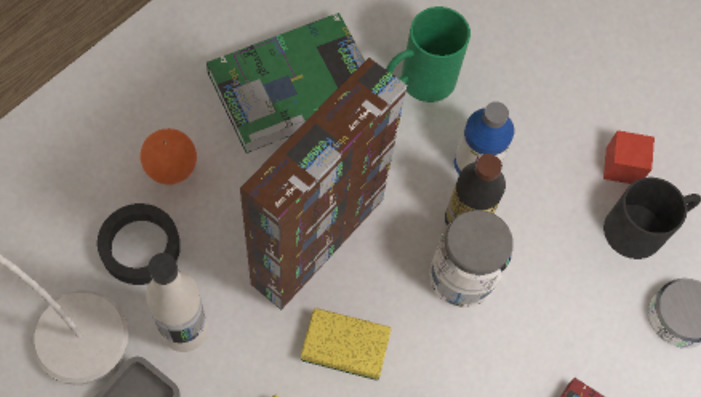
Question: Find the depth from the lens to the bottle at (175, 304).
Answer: approximately 3.6ft

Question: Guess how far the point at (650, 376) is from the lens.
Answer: approximately 4.1ft

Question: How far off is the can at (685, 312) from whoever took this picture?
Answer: approximately 4.1ft

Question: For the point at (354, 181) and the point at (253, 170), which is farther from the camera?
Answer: the point at (253, 170)

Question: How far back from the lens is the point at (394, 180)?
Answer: approximately 4.4ft

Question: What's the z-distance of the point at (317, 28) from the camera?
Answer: approximately 4.6ft

